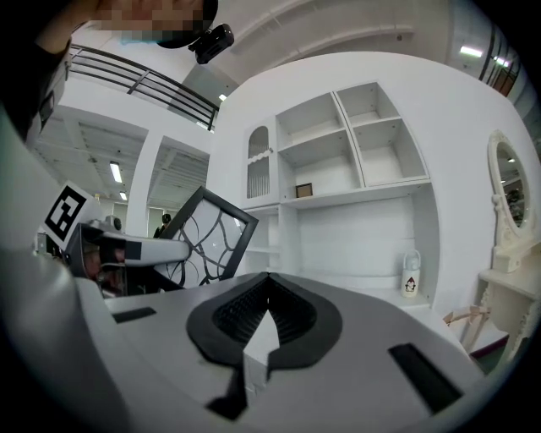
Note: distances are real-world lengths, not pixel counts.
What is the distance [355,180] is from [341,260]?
478mm

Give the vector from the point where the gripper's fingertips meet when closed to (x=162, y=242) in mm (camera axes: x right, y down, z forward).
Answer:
(-115, -20, 12)

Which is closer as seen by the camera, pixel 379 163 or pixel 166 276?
pixel 166 276

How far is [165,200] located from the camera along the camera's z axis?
4.195 meters

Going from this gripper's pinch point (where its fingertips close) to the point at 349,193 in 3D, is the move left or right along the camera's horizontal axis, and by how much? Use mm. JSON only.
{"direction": "right", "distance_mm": 334}

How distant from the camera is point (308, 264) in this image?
0.779 meters

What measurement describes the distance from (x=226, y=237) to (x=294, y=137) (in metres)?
1.002

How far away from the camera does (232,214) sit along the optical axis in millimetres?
191

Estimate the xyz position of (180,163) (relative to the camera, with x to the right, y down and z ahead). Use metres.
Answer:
(-1.851, -1.020, 2.222)

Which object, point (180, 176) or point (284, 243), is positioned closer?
point (284, 243)

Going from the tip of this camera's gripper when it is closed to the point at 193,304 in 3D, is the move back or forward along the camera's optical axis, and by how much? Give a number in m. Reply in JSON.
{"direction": "back", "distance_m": 0.052}

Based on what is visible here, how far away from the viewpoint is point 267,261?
0.942 metres

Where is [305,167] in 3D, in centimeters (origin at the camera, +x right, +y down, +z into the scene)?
(24.8, -32.2, 84.6)

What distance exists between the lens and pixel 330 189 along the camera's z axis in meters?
0.738

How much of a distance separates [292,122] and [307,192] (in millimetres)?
526

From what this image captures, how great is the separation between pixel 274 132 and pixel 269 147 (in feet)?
0.365

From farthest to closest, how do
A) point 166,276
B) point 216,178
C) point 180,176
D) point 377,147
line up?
point 180,176, point 216,178, point 377,147, point 166,276

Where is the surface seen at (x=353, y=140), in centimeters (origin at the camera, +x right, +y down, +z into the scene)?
(37.6, -32.5, 46.8)

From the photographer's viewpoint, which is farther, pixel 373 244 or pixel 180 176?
pixel 180 176

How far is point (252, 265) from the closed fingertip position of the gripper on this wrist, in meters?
0.761

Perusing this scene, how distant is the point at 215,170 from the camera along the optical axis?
1669 mm

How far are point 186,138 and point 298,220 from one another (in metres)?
1.968

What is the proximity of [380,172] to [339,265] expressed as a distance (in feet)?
1.935

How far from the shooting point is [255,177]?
771 mm

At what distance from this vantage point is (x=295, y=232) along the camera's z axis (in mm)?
773

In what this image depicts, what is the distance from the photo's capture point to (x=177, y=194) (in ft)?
12.407

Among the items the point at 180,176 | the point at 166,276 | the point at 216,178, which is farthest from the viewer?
the point at 180,176
